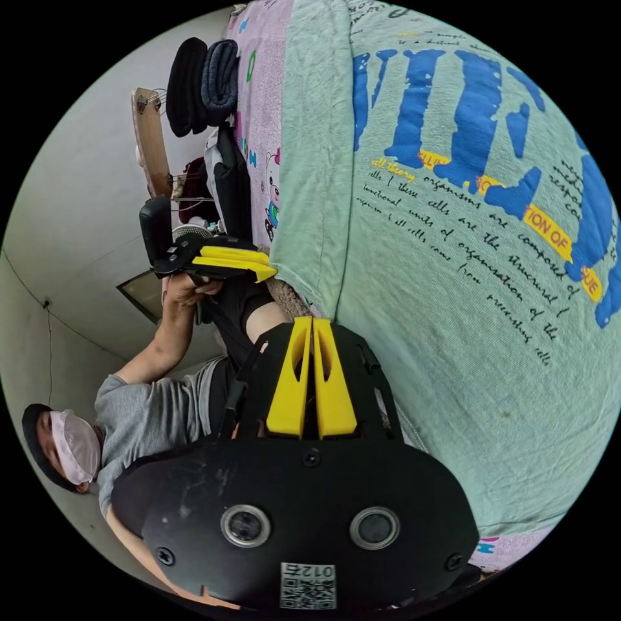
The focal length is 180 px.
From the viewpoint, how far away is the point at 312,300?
0.305m

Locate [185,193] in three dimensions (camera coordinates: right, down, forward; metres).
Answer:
(-1.191, -1.214, 1.295)

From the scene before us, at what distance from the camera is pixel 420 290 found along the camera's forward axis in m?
0.130

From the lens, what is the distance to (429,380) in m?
0.142

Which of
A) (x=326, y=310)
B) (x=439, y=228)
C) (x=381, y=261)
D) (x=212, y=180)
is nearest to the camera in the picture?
(x=439, y=228)

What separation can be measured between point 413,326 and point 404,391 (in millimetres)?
78

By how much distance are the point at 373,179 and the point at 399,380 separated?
0.200 meters

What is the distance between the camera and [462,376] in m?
0.109

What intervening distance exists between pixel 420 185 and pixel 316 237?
16.0 centimetres

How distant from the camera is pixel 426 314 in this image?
13.1 centimetres

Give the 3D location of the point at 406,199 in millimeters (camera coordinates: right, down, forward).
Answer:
(75, -91, 110)

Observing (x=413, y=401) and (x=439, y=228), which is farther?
(x=413, y=401)

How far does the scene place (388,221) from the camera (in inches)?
5.26

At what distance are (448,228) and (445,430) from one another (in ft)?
0.591

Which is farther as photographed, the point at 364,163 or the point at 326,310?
the point at 326,310

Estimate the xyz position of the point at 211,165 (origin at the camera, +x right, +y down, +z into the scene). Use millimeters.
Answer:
(-445, -703, 596)

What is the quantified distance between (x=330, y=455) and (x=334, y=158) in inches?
9.52

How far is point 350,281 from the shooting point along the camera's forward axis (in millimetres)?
210

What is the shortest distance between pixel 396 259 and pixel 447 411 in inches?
5.82

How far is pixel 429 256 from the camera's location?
11.3 centimetres

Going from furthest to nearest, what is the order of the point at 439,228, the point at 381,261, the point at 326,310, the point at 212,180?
the point at 212,180 > the point at 326,310 > the point at 381,261 > the point at 439,228

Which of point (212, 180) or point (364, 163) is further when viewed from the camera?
point (212, 180)

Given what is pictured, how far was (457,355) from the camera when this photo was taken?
0.367 feet
